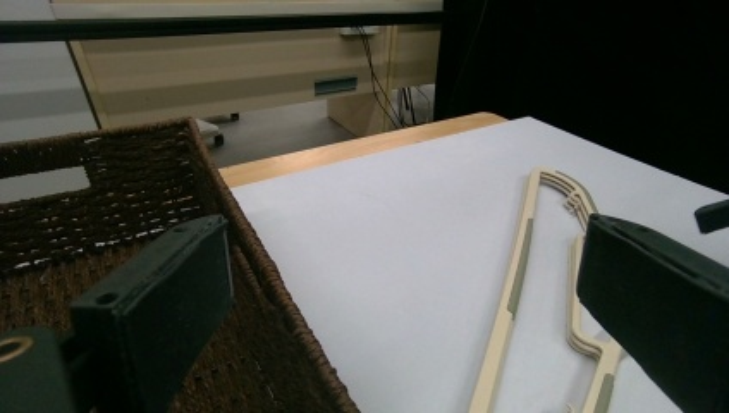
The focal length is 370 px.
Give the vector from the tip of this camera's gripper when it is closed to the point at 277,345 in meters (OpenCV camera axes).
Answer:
(-0.056, 0.067, 0.086)

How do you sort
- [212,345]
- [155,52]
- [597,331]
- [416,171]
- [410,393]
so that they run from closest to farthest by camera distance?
1. [410,393]
2. [212,345]
3. [597,331]
4. [416,171]
5. [155,52]

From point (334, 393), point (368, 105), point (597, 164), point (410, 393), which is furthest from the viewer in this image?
point (368, 105)

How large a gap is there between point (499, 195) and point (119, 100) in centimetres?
130.8

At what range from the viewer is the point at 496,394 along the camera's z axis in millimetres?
261

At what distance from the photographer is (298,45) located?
1.46 metres

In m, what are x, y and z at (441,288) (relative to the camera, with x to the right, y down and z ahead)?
(0.070, 0.075, 0.344)

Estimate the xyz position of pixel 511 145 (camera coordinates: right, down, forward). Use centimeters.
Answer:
(24.2, -10.1, 61.6)

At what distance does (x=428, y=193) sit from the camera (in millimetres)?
483

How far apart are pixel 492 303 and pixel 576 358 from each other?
0.07 metres

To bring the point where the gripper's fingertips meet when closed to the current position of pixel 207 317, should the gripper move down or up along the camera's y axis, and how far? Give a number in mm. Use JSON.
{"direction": "down", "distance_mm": 17}

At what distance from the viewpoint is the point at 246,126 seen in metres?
2.13

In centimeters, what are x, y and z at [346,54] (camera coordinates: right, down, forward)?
(-7.9, -64.8, 158.4)

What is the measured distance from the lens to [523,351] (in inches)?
11.46

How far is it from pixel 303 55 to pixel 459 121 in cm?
97.2

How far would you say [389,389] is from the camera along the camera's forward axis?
26.0 centimetres

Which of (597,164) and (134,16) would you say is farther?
(134,16)

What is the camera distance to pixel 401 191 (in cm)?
48.3

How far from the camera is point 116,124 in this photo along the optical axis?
1.28 meters

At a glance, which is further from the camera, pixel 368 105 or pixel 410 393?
pixel 368 105

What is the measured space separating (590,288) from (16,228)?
0.41 metres

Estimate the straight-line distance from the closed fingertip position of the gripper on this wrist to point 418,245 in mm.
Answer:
287

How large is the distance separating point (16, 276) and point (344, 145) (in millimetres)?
442

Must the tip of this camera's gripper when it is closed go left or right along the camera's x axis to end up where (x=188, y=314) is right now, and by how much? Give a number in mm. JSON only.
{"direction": "left", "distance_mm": 45}

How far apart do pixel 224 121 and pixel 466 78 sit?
1.41m

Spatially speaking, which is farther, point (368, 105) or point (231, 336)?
point (368, 105)

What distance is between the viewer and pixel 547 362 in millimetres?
284
